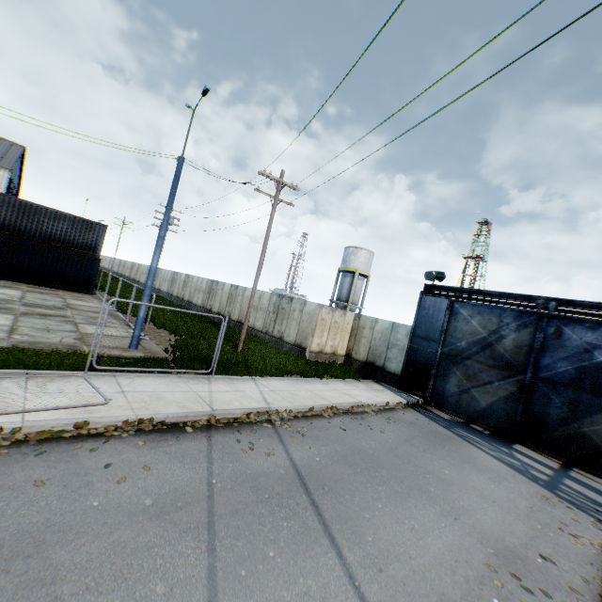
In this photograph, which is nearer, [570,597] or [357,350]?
[570,597]

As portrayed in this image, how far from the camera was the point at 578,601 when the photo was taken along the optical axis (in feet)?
15.3

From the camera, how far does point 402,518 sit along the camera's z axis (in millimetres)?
5656

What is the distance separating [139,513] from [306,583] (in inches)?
97.7

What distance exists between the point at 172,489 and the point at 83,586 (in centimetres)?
177

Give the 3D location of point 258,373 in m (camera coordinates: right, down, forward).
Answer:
(-1.83, 3.11, 12.85)

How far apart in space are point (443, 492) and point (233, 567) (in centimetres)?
537

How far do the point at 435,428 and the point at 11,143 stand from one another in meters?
67.3

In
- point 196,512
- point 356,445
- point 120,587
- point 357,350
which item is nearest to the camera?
point 120,587

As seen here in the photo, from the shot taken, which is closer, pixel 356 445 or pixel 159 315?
pixel 356 445

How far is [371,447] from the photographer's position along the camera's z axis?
8555 mm

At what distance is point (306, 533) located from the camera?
15.4ft

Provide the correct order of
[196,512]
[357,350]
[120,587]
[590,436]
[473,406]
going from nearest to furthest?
1. [120,587]
2. [196,512]
3. [590,436]
4. [473,406]
5. [357,350]

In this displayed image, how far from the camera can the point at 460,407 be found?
14.5 m

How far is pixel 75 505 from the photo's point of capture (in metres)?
4.16

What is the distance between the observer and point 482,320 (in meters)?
14.5

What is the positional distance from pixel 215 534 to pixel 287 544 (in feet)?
3.42

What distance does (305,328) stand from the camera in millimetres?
18391

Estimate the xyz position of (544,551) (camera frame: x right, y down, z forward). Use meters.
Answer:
(4.62, 4.77, 5.72)

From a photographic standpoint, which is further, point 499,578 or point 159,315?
point 159,315

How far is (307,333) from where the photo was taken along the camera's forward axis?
59.7 feet

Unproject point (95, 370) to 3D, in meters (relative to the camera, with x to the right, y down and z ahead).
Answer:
(-6.04, 2.03, 8.84)

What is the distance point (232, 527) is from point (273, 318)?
16.6 m
